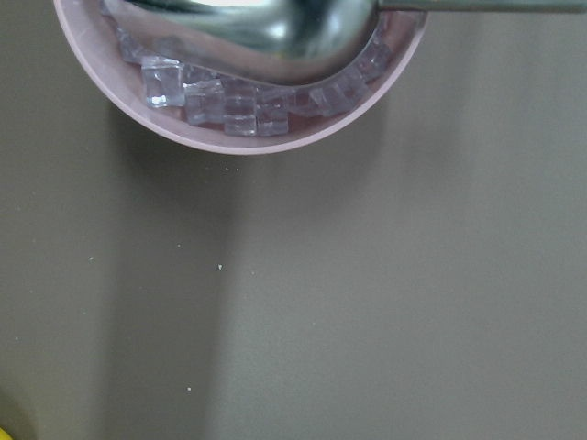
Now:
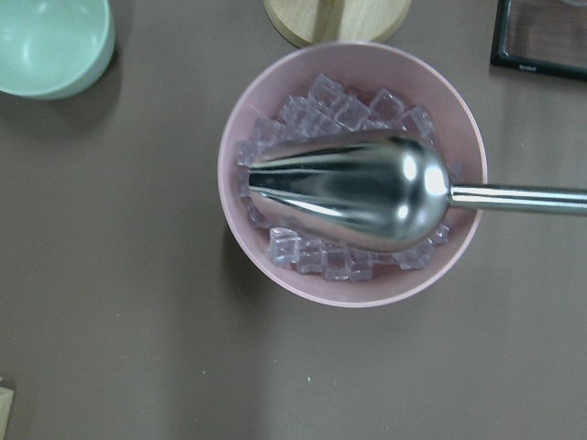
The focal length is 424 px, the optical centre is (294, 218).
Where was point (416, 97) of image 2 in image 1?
out of view
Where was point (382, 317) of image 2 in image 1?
[312, 193]
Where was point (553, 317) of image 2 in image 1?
[523, 192]
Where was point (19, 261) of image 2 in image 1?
out of view
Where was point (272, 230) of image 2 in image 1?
[145, 59]
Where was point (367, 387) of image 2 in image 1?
[292, 276]
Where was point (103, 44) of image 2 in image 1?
out of view
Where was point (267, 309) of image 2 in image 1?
[169, 183]
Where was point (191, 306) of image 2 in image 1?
[73, 180]
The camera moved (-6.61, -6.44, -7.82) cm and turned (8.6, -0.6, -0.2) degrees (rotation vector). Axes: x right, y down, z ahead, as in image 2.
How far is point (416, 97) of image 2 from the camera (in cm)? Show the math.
Same point in image 1: out of view, so can't triangulate
Depth ≈ 35.0 cm
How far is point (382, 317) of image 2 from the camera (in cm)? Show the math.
Same point in image 1: (312, 193)
Lens distortion: small
Corrected for the turn = (312, 193) rotated by (-8.6, 0.6, 0.2) degrees = (316, 257)
Parallax in x = 316 - 382 = -66 px
Pixels from centre = 316 - 294 = 22 px
Depth = (focal length * move right - pixels from centre * move ahead) / parallax = (424 * (-6.61) - 22 * (-7.82)) / (-66) = (-2802.64 - (-172.04)) / (-66) = -2630.6 / (-66) = 39.9 cm
